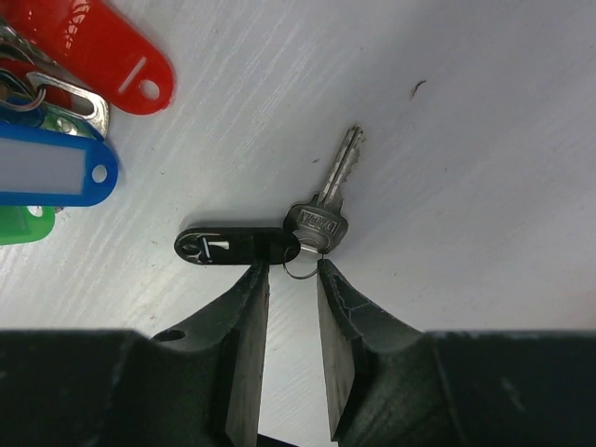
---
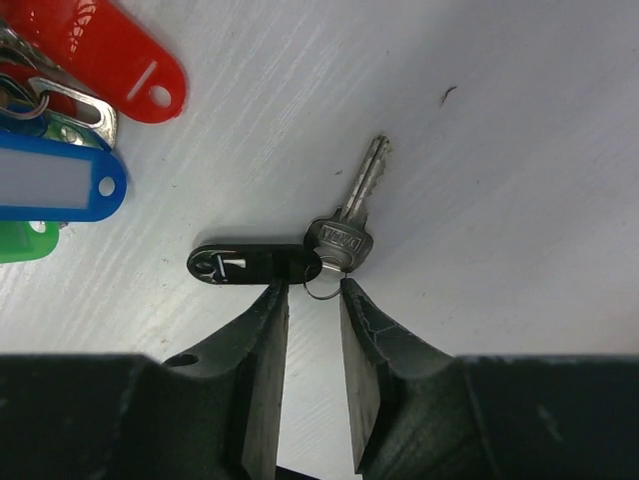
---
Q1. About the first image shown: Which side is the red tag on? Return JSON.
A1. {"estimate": "left"}

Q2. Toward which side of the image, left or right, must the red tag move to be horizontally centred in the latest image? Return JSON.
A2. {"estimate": "right"}

